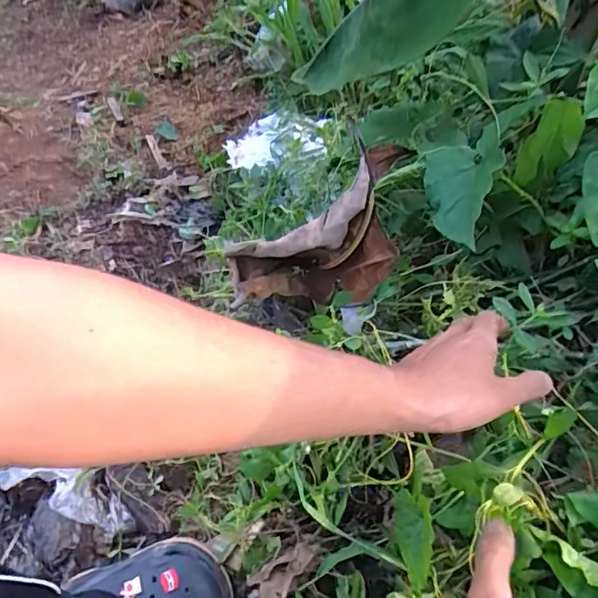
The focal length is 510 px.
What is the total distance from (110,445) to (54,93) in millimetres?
2009

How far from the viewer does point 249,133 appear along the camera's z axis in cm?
129.5

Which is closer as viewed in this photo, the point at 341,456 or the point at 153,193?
the point at 341,456

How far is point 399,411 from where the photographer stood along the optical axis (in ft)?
1.039

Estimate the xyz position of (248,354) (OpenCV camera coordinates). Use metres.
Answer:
(-0.025, 0.027, 0.254)

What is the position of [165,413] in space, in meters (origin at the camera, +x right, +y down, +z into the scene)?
(-0.059, 0.050, 0.226)

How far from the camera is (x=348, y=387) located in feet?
0.973

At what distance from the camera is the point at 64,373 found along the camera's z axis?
0.198 metres

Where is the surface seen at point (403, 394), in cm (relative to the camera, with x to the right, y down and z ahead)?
(6.5, 5.9, 31.9)

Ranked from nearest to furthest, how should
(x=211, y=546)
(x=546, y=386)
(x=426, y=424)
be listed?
(x=426, y=424)
(x=546, y=386)
(x=211, y=546)

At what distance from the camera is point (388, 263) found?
0.626 meters

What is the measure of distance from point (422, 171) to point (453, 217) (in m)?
0.082

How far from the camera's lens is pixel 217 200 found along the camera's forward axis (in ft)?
4.255

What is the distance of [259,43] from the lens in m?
1.260

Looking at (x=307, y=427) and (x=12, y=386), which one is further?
(x=307, y=427)

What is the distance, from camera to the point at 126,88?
175.7cm

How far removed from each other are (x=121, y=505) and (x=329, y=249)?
518 mm

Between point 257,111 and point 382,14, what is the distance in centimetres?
95.2

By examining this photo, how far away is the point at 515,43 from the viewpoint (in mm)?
640

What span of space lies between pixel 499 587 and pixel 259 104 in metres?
1.379

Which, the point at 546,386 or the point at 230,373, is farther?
the point at 546,386

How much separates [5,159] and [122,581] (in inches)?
58.64

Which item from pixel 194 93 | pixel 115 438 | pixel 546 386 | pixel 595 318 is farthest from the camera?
pixel 194 93
